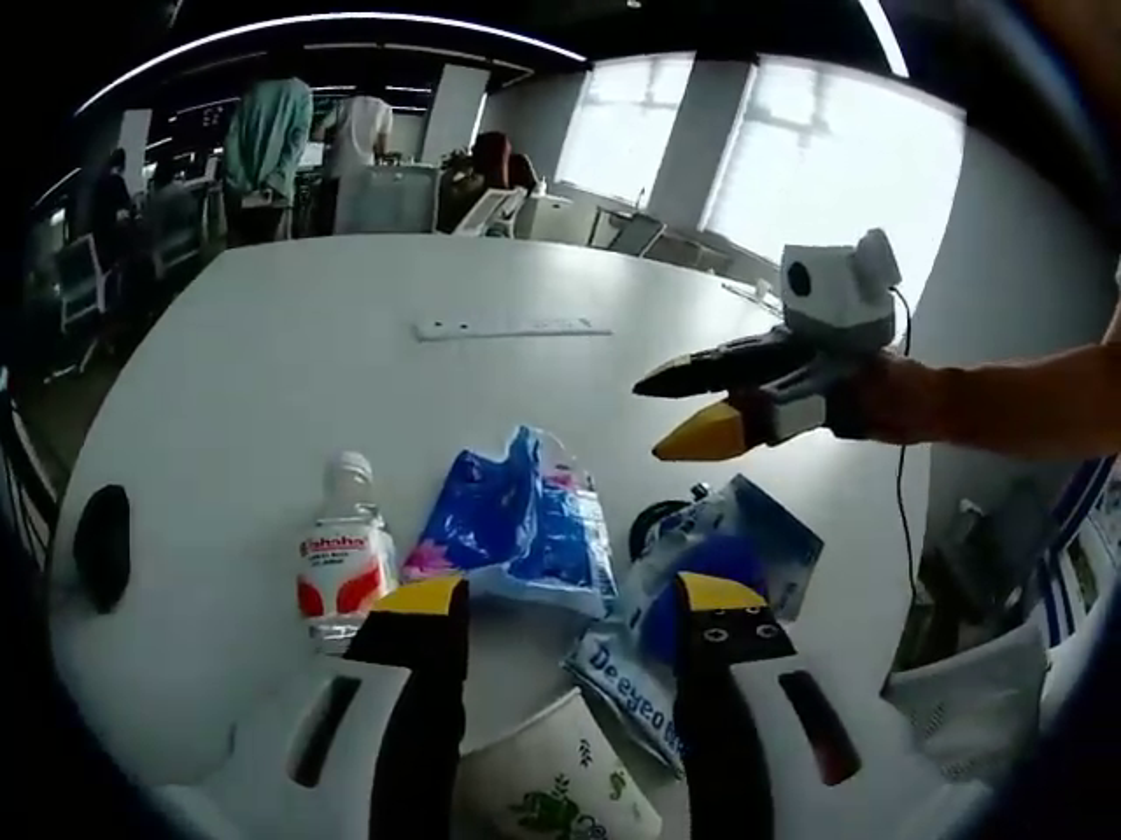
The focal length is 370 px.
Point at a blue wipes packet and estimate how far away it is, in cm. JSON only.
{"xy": [515, 524], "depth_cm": 19.1}
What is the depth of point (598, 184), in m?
3.385
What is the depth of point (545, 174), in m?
3.931
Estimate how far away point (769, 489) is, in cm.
35.0
